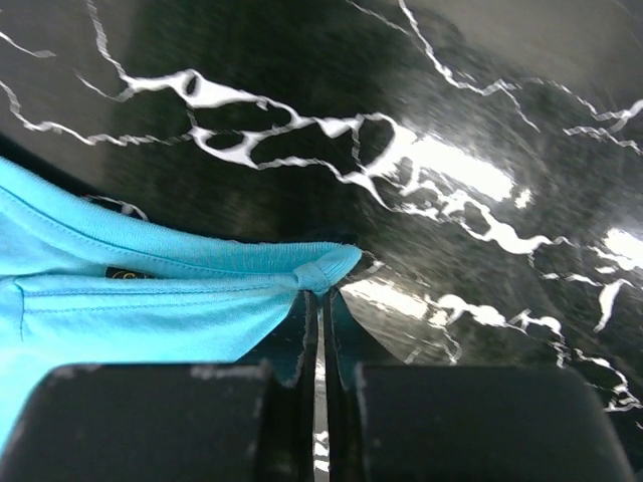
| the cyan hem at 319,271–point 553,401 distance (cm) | 12 |
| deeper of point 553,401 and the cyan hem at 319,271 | cyan hem at 319,271 |
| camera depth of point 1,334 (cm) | 16 |
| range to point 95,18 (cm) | 12 |
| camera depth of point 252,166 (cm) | 14 |
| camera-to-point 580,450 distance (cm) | 3 |
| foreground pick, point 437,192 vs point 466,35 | point 466,35 |
